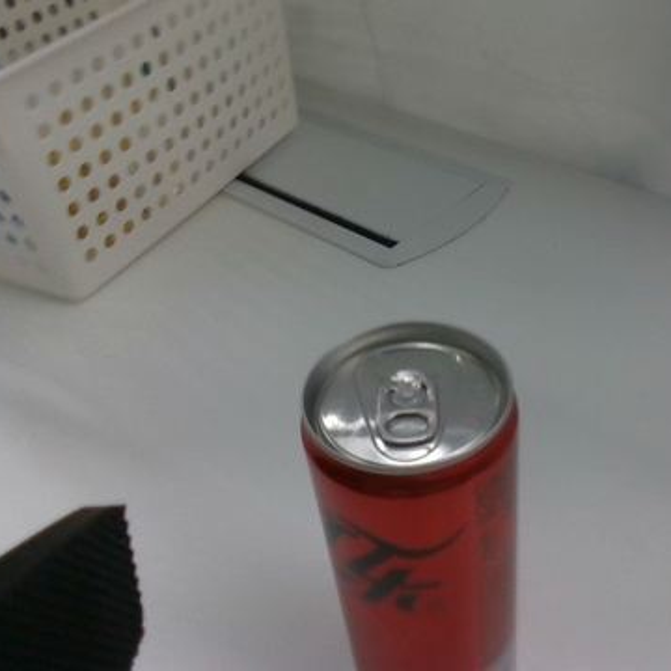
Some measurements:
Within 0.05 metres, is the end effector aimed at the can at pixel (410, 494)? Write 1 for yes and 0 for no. 1
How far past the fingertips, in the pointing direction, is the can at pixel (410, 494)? about 6.6 centimetres
